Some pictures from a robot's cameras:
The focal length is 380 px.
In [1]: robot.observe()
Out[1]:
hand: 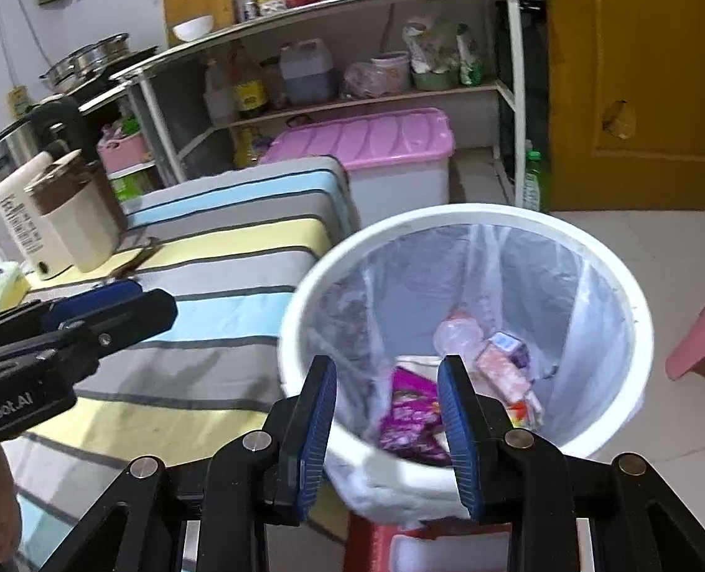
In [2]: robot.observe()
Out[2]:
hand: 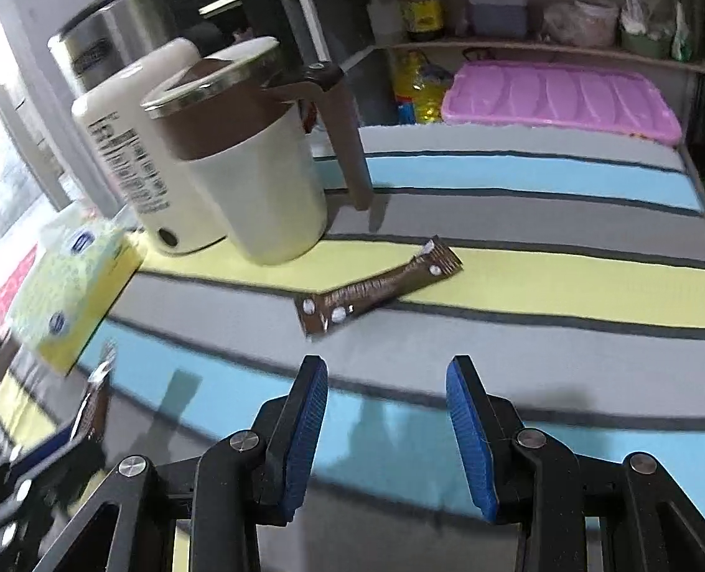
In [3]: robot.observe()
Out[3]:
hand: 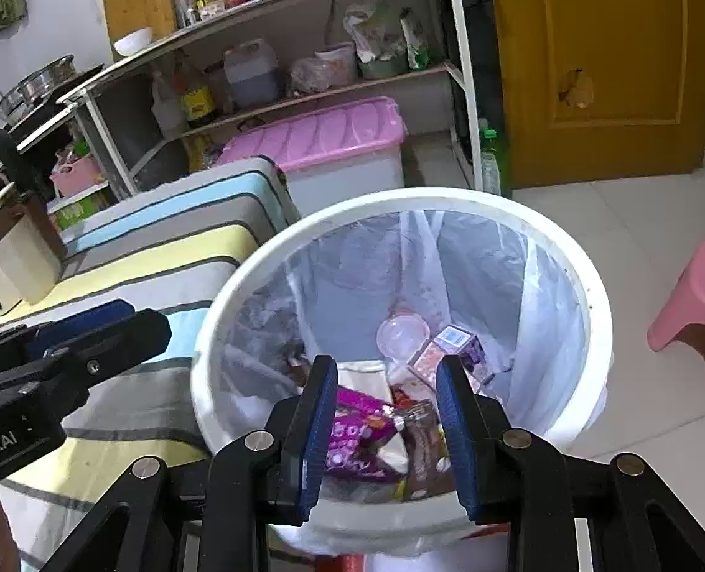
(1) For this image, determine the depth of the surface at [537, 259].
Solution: approx. 23.2 cm
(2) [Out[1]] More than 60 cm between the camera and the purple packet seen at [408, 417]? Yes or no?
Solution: no
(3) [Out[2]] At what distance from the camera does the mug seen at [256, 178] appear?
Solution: approx. 20.6 cm
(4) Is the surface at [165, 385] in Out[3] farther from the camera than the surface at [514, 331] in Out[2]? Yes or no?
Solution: yes
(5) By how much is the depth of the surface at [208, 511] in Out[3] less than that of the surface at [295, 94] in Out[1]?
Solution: 107.9 cm
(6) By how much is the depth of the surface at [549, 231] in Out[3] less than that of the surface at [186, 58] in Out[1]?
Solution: 84.3 cm
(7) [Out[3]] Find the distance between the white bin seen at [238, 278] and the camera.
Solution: approx. 26.5 cm
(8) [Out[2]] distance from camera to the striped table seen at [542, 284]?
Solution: approx. 19.1 cm
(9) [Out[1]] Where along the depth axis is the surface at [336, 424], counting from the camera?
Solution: approx. 19.0 cm
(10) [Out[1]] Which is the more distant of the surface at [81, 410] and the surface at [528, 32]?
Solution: the surface at [528, 32]
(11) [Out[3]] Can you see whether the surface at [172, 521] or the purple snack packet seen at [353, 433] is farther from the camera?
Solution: the purple snack packet seen at [353, 433]
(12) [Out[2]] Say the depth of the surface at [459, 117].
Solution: approx. 69.9 cm
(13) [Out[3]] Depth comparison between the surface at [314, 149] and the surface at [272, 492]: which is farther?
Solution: the surface at [314, 149]
